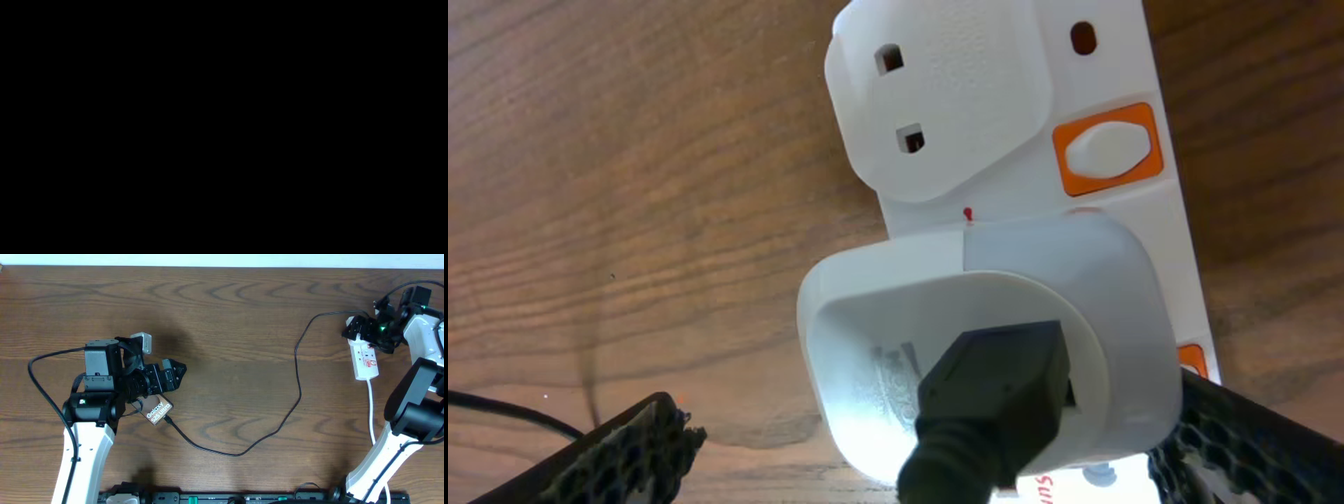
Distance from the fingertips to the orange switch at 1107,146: 0.072 metres.
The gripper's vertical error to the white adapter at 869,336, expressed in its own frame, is 0.021 metres up.
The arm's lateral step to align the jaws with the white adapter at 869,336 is 0.004 metres to the left.
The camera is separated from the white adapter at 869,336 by 0.085 metres.
